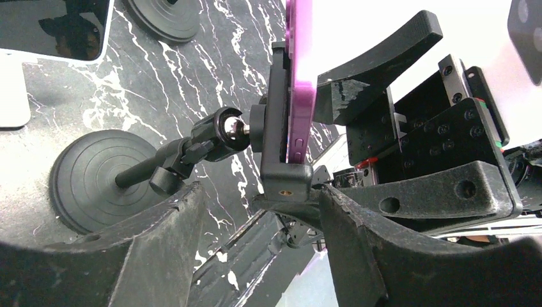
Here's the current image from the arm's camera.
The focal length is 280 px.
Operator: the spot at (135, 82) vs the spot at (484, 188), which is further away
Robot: the spot at (135, 82)
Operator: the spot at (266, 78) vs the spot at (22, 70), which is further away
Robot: the spot at (266, 78)
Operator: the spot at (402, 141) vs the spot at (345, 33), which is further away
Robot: the spot at (345, 33)
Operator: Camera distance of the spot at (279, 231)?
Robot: 457 millimetres
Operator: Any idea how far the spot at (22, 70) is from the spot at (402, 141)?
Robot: 321 millimetres
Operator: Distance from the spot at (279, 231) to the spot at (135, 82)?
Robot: 306 millimetres
